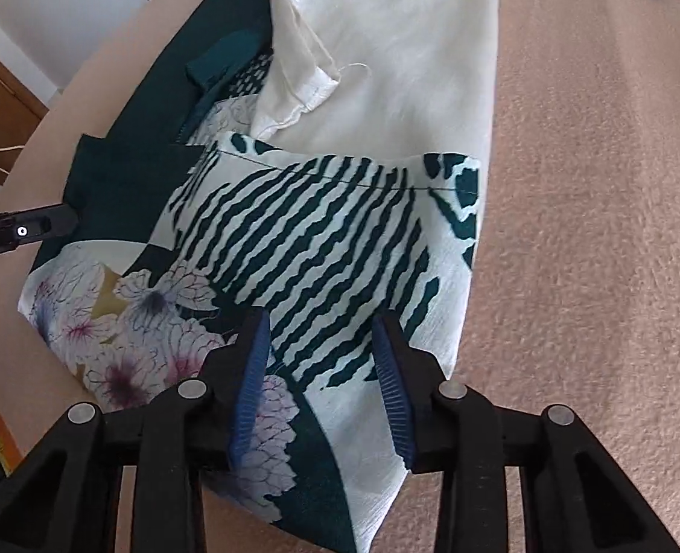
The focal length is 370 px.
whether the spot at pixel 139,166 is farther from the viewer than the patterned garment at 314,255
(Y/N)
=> Y
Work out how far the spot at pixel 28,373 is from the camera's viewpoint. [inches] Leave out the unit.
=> 7
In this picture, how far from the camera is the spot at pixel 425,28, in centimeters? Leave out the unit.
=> 16
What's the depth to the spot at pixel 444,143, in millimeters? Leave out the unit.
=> 130
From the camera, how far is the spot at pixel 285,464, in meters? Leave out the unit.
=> 0.10
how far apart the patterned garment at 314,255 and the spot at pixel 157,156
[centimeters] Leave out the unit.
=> 12
